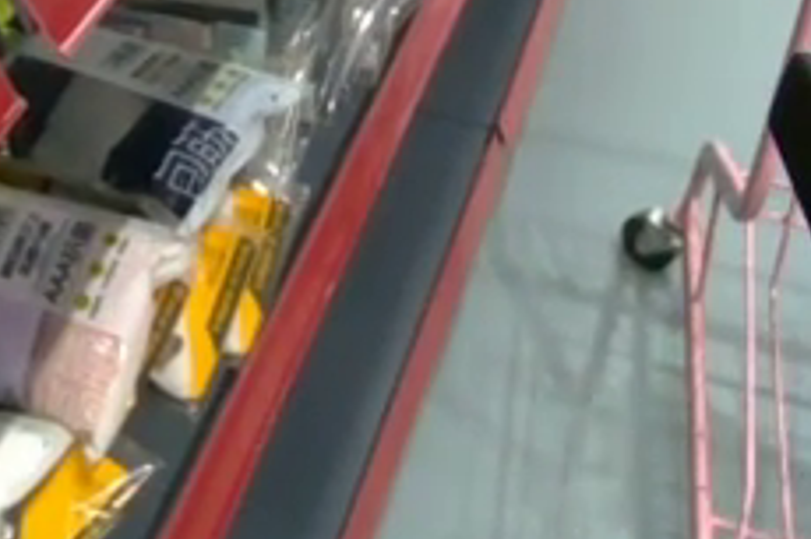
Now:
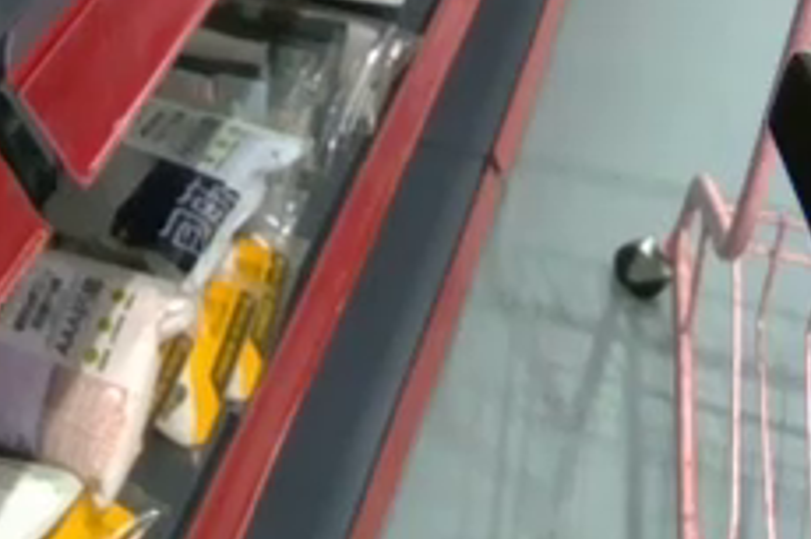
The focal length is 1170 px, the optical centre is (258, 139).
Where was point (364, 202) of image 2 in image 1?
[364, 165]
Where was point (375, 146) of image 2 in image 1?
[376, 103]
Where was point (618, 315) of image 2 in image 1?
[626, 287]
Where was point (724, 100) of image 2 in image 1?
[734, 73]
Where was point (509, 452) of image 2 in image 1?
[516, 426]
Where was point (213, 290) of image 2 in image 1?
[210, 236]
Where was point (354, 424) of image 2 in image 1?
[356, 394]
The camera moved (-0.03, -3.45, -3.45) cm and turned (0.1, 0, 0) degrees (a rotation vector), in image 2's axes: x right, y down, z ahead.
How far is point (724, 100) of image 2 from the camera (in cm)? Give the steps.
Match in image 1: (734, 73)
Lens distortion: small
Corrected for the turn = (734, 73) rotated by (-0.1, 0, 0) degrees = (734, 75)
Disparity in y = 75 - 100 = -25 px
Pixels from centre = 75 - 139 = -64 px
Depth = (focal length × move down - pixels from centre × move ahead) / disparity = (1170 × (-3.45) - (-64) × (-3.45)) / (-25) = (-4036.5 - 220.8) / (-25) = -4257.3 / (-25) = 170.3 cm
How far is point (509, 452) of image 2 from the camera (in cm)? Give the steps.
Match in image 1: (516, 426)
Lens distortion: small
Corrected for the turn = (516, 426) rotated by (-0.1, 0, 0) degrees = (516, 428)
Disparity in y = 428 - 452 = -24 px
Pixels from centre = 428 - 139 = 289 px
Depth = (focal length × move down - pixels from centre × move ahead) / disparity = (1170 × (-3.45) - 289 × (-3.45)) / (-24) = (-4036.5 - (-997.05)) / (-24) = -3039.45 / (-24) = 126.6 cm
